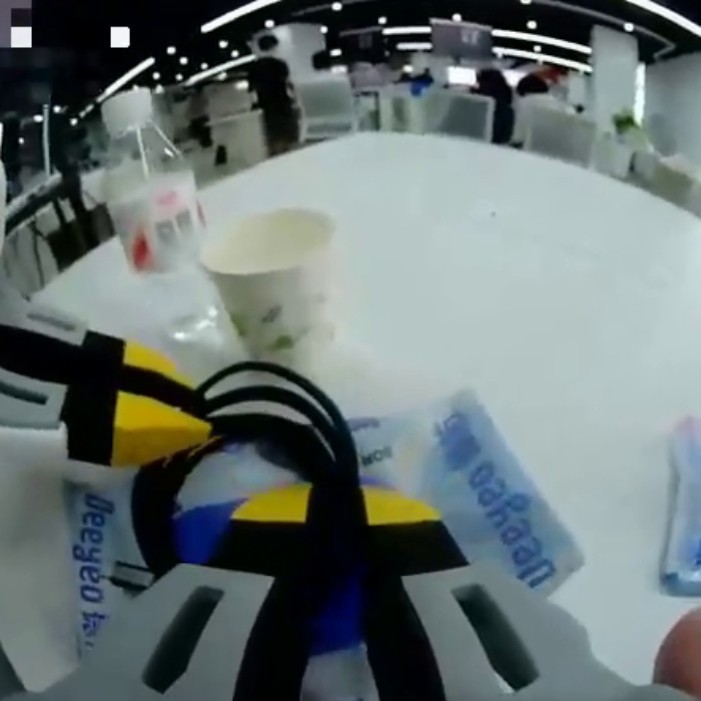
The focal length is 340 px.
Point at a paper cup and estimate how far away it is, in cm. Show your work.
Pixel: (298, 328)
Edge pixels: (218, 289), (331, 287)
Size in the image = sqrt((331 - 218)^2 + (289 - 287)^2) = 113 px
True size ≈ 5.4 cm
Depth = focal length * true size / size in the image = 340 * 5.4 / 113 = 16.2 cm
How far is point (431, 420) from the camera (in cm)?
15.4
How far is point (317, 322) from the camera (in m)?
0.170
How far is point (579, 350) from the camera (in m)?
0.183
